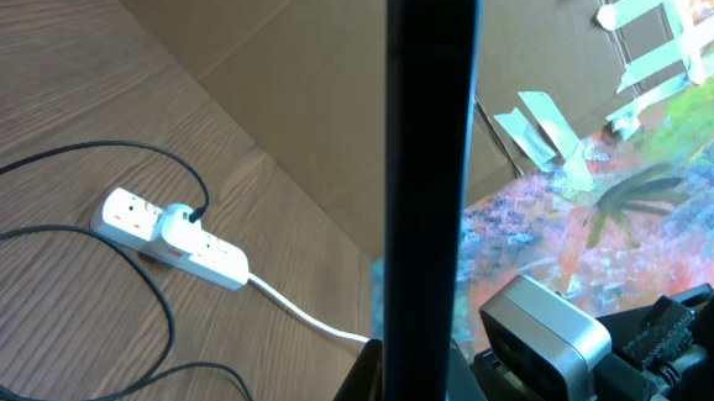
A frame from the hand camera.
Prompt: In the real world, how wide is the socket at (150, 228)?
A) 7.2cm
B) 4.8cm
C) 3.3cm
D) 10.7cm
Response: A

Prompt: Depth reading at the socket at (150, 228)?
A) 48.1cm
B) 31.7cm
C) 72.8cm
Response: A

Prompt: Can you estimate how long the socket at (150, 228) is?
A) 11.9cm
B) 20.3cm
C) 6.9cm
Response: B

